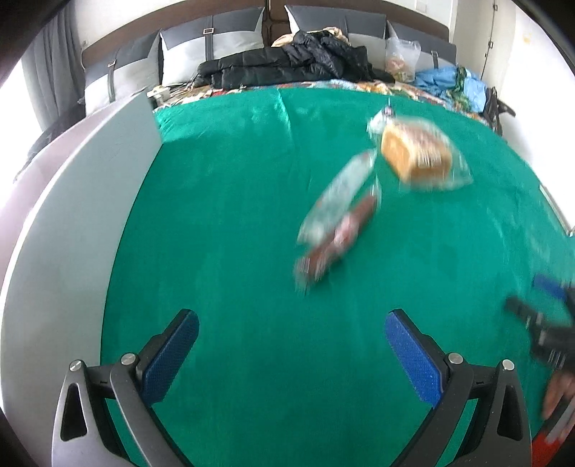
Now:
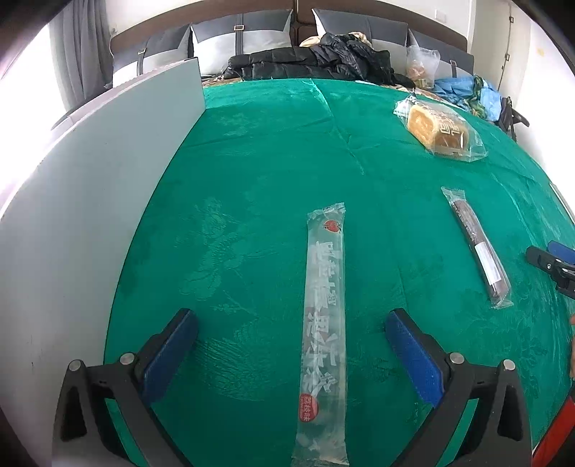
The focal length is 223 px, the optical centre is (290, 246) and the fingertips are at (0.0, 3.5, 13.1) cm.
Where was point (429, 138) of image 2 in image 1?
[405, 170]
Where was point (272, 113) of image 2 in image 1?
[231, 145]
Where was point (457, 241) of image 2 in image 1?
[432, 297]
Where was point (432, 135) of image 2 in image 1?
[408, 168]
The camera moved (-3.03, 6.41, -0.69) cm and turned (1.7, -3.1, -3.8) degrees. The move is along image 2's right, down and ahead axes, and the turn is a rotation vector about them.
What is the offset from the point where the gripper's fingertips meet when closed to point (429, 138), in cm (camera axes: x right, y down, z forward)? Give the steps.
In image 1: (405, 170)
Lens distortion: too large to triangulate
Estimated depth ≈ 21.3 cm
Right of the camera ≈ 17.4 cm
Down from the camera ≈ -13.5 cm
Offset = (right, down, depth) - fingertips = (17.4, -13.5, 21.3) - (0.0, 3.5, 13.1) = (17.4, -17.0, 8.2) cm
If I closed now, would that point be between the fingertips? no
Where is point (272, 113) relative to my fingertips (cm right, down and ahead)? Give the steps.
In image 1: (231, 145)
Lens distortion: too large to triangulate
Estimated depth ≈ 27.6 cm
Right of the camera ≈ -2.5 cm
Down from the camera ≈ -19.1 cm
Offset = (right, down, depth) - fingertips = (-2.5, -19.1, 27.6) - (0.0, 3.5, 13.1) = (-2.5, -22.6, 14.5) cm
If I closed now, would that point be between the fingertips? no
